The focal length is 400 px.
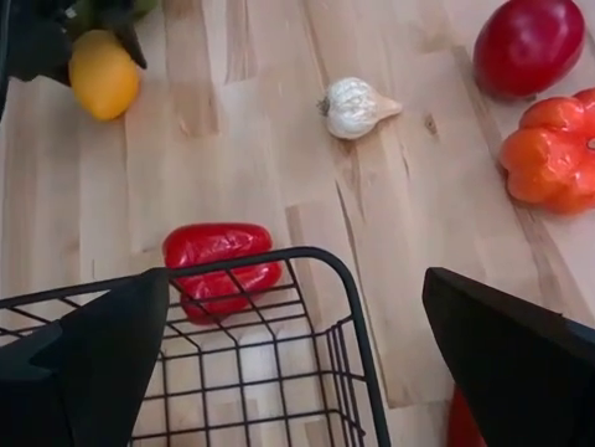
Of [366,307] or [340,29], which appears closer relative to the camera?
[366,307]

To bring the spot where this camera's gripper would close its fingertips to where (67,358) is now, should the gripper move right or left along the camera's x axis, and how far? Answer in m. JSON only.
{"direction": "left", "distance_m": 0.037}

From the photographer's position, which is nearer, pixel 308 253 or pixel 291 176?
pixel 308 253

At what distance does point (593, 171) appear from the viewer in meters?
0.248

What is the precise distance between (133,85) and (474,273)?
1.042 feet

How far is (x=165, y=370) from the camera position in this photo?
28.9cm

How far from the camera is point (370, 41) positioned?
356 mm

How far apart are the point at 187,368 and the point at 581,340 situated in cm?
26.7

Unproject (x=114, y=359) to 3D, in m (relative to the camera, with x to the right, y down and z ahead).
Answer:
(-0.035, 0.026, 0.074)

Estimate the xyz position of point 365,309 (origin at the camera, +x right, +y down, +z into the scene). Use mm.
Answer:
(47, 61, 290)

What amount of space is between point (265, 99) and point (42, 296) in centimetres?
23.8

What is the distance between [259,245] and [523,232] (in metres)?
0.187

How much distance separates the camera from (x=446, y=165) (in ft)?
1.037

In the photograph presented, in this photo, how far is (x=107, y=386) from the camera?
0.071m

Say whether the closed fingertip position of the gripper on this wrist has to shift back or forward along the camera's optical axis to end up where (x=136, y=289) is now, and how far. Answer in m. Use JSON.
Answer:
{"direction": "back", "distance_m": 0.023}

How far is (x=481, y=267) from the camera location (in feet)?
0.957

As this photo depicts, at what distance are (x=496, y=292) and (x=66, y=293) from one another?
0.592ft

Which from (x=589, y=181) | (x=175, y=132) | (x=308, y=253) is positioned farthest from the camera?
(x=175, y=132)

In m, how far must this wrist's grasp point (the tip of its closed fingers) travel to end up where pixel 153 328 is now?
0.041

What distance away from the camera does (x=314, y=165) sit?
327 millimetres

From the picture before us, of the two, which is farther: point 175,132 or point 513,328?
point 175,132

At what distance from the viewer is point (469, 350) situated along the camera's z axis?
0.300 feet

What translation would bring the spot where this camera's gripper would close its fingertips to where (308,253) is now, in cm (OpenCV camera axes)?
(0.2, -0.4, 7.2)

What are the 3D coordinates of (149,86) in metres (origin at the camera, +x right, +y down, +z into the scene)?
(-0.140, -0.129, 0.367)

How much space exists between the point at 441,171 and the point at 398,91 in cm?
7.9

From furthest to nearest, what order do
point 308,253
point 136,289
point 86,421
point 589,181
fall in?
1. point 589,181
2. point 308,253
3. point 136,289
4. point 86,421

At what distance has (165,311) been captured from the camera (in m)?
0.101
